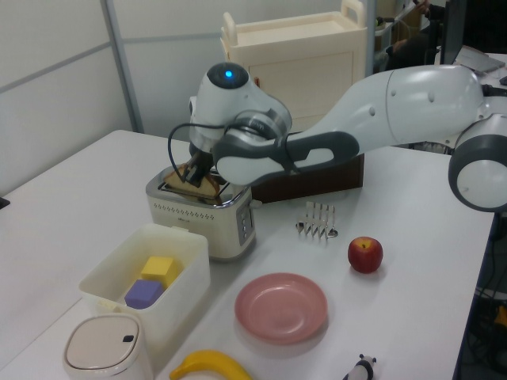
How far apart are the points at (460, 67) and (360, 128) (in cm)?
15.3
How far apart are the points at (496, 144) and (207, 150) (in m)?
0.517
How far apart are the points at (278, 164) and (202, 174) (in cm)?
31.8
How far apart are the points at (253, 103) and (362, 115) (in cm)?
21.0
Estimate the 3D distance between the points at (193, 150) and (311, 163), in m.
0.310
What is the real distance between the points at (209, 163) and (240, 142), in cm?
20.9
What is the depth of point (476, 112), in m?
0.644
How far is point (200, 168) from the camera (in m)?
1.008
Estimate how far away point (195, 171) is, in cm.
101.1
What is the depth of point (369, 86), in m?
0.701
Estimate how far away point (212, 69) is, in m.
0.830
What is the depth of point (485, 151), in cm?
59.1
